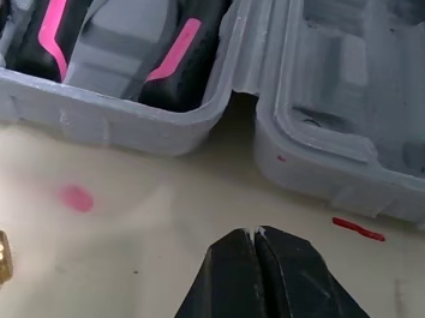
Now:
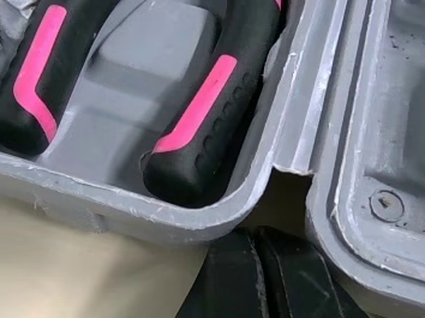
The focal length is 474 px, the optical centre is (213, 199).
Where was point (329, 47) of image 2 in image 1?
[264, 15]
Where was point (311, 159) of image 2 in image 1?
[257, 84]
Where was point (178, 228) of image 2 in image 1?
[171, 125]
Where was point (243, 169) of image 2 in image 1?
[211, 90]
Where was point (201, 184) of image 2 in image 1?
[182, 103]
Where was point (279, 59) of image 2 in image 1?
[229, 24]
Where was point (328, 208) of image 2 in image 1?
[271, 110]
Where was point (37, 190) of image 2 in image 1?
[64, 105]
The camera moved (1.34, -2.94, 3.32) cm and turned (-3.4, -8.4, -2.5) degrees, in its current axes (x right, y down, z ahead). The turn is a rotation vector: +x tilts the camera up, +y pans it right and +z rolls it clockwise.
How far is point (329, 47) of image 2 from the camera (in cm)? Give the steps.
In image 1: (264, 15)
Lens distortion: small
Corrected for the turn = (264, 15) rotated by (3.4, 8.4, 2.5) degrees = (347, -20)
Parallax in y = -20 − 47 = -67 px
Pixels from centre = -20 − 199 = -219 px
Depth = (focal length × move down − pixels from centre × move ahead) ÷ parallax = (474 × (-2.94) − (-219) × 3.32) ÷ (-67) = (-1393.56 − (-727.08)) ÷ (-67) = -666.48 ÷ (-67) = 9.9 cm
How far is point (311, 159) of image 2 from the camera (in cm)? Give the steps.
In image 1: (257, 84)
Lens distortion: small
Corrected for the turn = (257, 84) rotated by (3.4, 8.4, 2.5) degrees = (336, 54)
Parallax in y = 54 − 159 = -105 px
Pixels from centre = 54 − 199 = -145 px
Depth = (focal length × move down − pixels from centre × move ahead) ÷ parallax = (474 × (-2.94) − (-145) × 3.32) ÷ (-105) = (-1393.56 − (-481.4)) ÷ (-105) = -912.16 ÷ (-105) = 8.7 cm
